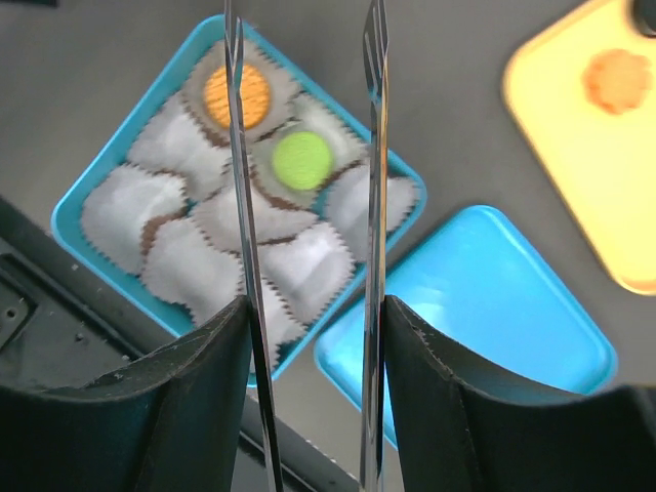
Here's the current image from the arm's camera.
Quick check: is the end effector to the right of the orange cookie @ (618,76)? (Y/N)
N
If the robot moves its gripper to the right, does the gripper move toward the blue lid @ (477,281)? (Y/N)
Y
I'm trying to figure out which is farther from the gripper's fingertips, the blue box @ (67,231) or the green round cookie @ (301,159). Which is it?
blue box
